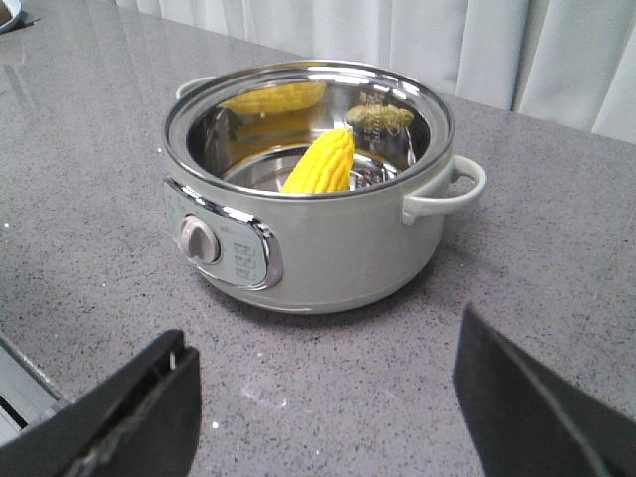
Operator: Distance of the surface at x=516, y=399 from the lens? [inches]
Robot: Approximately 3.4 inches.
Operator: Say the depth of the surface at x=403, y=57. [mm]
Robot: Approximately 761 millimeters.
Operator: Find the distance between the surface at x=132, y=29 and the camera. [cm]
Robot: Approximately 102.2 centimeters.
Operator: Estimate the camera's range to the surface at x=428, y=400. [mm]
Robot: Approximately 353 millimeters.
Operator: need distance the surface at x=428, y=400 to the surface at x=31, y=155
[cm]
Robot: Approximately 56.5 centimeters.
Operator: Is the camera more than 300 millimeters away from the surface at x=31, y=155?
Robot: Yes.
